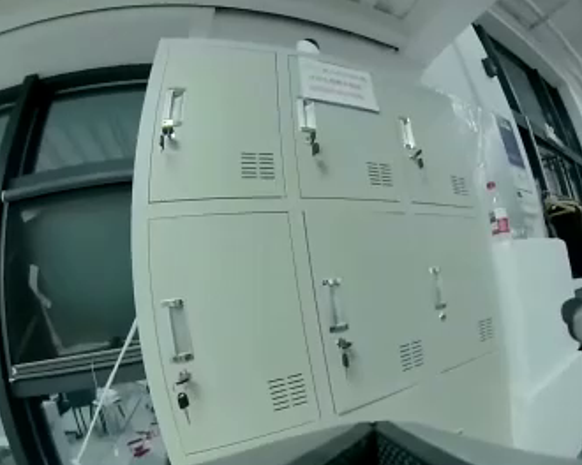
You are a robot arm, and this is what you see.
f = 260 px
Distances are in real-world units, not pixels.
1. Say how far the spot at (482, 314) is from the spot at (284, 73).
about 82.6 centimetres
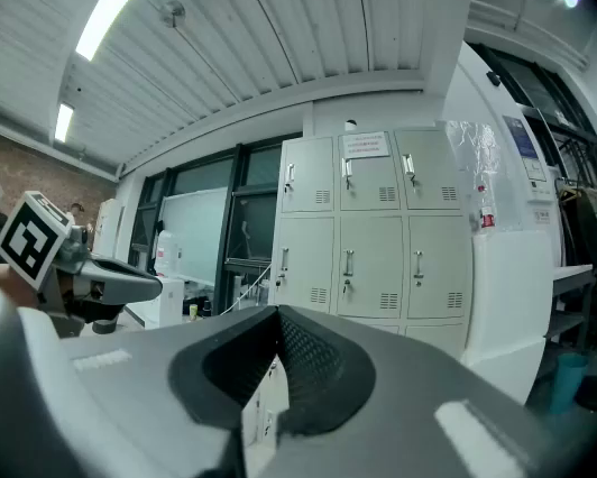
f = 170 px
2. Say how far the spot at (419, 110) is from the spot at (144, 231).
about 426.3 centimetres
